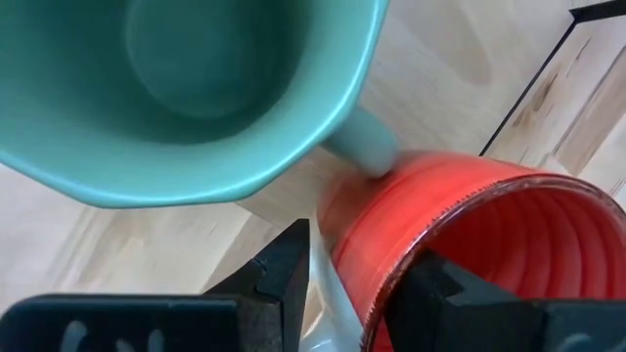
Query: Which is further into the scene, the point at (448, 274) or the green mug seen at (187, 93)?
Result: the green mug seen at (187, 93)
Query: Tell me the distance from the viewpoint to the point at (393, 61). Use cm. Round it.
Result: 17 centimetres
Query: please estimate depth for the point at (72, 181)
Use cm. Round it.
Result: 6 centimetres
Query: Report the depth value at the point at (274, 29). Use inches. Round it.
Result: 6 inches
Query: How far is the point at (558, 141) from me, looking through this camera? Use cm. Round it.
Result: 26 centimetres
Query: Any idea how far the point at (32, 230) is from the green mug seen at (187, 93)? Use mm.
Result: 132 millimetres
